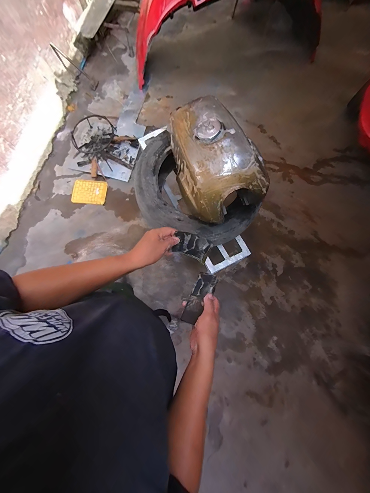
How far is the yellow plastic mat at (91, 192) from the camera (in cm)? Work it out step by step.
Opposite edges: (72, 192), (107, 192)
Physical span ≈ 28.5 cm
Apparent span = 107 − 72 = 35 px
Focal length ≈ 200 px
Depth = focal length × physical span / apparent span = 200 × 28.5 / 35 = 162.9 cm
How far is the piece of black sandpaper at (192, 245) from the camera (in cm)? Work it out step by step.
Opposite edges: (175, 233), (212, 247)
Physical span ≈ 10.7 cm
Apparent span = √((212 − 175)² + (247 − 233)²) = 40 px
Depth = focal length × physical span / apparent span = 200 × 10.7 / 40 = 53.5 cm
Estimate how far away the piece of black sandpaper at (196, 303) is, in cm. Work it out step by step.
Opposite edges: (211, 274), (188, 323)
Physical span ≈ 14.3 cm
Apparent span = √((211 − 188)² + (323 − 274)²) = 54 px
Depth = focal length × physical span / apparent span = 200 × 14.3 / 54 = 53.0 cm
